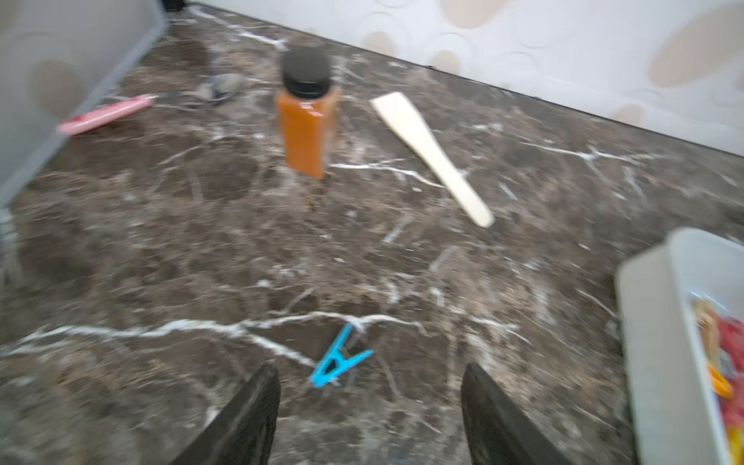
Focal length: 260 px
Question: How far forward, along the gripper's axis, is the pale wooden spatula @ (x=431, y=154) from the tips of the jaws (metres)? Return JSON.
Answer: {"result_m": 0.268}

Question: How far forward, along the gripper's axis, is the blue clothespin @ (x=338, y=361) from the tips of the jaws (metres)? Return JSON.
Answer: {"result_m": 0.078}

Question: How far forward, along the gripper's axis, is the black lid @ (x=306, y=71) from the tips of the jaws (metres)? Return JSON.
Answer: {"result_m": 0.165}

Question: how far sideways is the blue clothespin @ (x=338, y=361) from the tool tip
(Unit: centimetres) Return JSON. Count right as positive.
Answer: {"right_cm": -2.4}

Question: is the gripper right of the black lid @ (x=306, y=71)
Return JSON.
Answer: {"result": true}

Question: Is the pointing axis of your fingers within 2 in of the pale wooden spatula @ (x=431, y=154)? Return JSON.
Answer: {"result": false}

